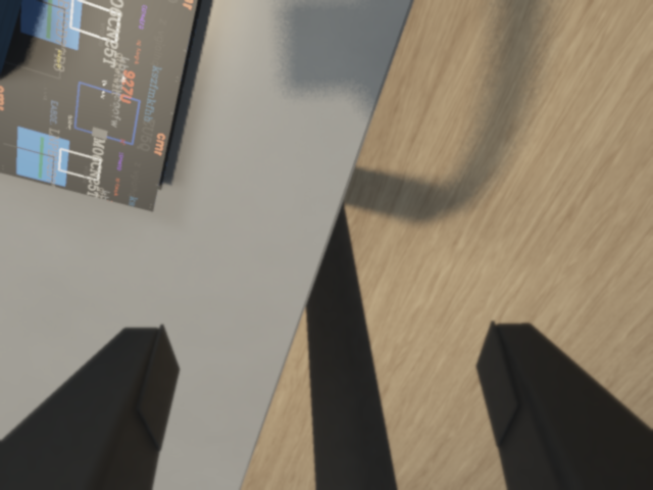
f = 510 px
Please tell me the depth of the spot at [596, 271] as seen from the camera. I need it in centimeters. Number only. 133.7
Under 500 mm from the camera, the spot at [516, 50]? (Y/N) N
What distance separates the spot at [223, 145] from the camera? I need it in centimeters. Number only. 23.6
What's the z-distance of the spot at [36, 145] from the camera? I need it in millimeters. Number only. 209
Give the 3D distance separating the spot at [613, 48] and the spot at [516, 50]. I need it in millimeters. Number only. 194
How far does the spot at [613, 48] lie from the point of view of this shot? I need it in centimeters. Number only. 98.9
